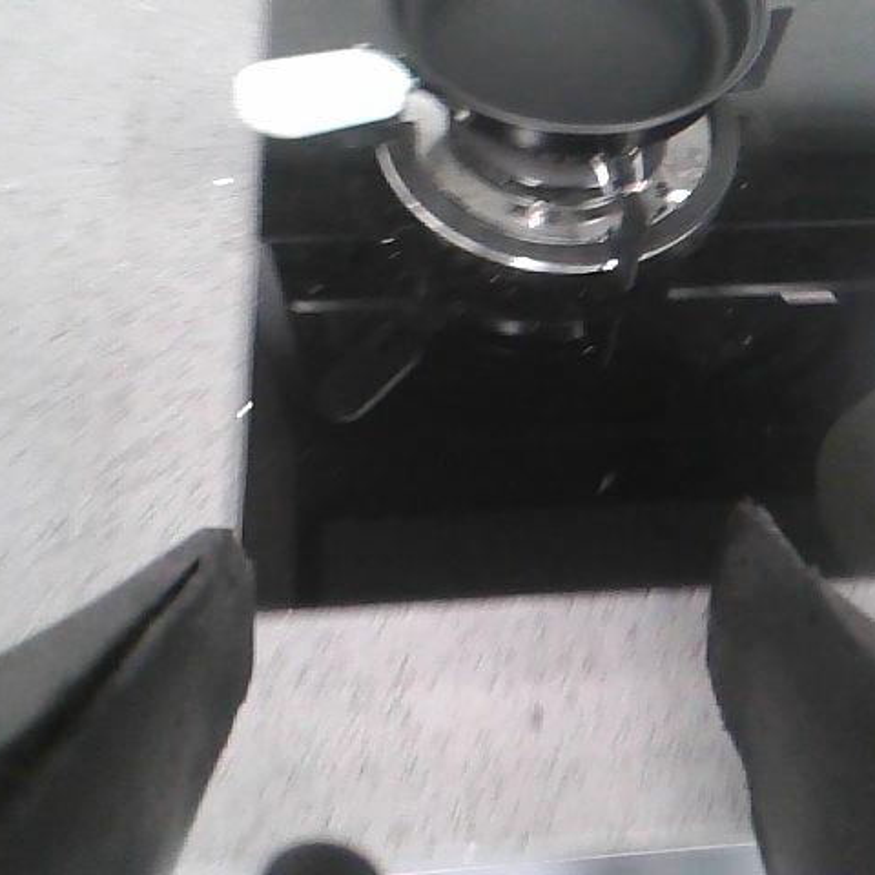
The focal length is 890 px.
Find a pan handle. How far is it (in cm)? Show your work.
Pixel: (299, 95)
Endpoints: (318, 54), (329, 130)
Size in pixels = sqrt((329 - 318)^2 + (130 - 54)^2) = 77 px
Physical size: about 2.7 cm
Distance = focal length * physical size / size in pixels = 890 * 2.7 / 77 = 31.2 cm
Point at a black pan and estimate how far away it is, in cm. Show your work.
Pixel: (551, 72)
Endpoints: (418, 72), (744, 72)
Size in pixels = 744 - 418 = 326 px
Physical size: about 13.3 cm
Distance = focal length * physical size / size in pixels = 890 * 13.3 / 326 = 36.3 cm
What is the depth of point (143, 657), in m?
0.085
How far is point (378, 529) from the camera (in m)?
0.345
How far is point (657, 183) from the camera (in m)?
0.428
